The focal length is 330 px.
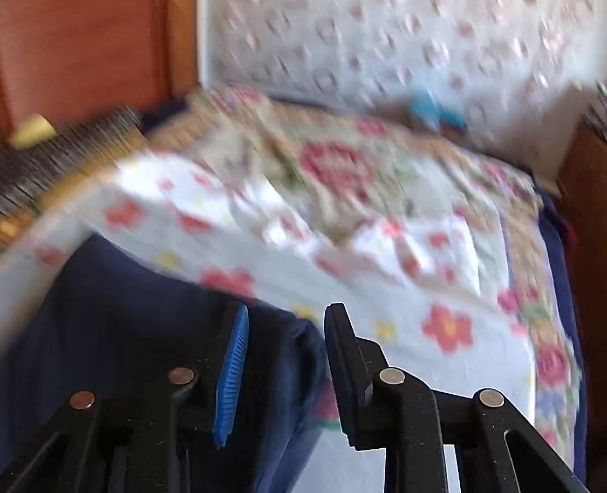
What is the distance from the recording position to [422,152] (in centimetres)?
109.0

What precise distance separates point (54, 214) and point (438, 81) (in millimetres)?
1810

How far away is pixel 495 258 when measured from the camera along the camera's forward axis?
0.75 meters

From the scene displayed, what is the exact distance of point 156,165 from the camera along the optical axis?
1.574 feet

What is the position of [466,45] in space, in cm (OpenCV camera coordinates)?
(86.2, -102.5, 135.0)

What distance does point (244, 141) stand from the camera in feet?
3.35

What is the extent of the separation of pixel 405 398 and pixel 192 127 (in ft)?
3.68

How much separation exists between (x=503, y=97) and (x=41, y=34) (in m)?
1.99

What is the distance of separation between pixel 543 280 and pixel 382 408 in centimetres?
88.2

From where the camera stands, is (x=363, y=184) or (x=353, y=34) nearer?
(x=363, y=184)

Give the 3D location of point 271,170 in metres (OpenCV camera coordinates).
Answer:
(-0.088, -0.211, 0.914)

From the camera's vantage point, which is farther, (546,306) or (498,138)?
(498,138)

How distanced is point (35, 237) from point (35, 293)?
0.310 ft

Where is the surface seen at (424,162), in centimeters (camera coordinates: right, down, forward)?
(41.1, -27.9, 104.8)

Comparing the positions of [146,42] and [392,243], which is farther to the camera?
[146,42]

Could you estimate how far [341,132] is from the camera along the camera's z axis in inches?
44.98

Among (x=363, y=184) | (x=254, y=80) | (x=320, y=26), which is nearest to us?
(x=363, y=184)

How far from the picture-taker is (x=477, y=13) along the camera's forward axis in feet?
3.97

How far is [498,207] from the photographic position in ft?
2.99

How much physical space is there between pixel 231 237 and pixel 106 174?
244 millimetres

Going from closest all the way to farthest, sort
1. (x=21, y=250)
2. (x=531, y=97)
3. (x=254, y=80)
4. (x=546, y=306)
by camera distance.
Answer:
(x=21, y=250) → (x=546, y=306) → (x=531, y=97) → (x=254, y=80)

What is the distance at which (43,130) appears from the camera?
48.5cm

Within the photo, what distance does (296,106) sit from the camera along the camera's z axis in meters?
1.26
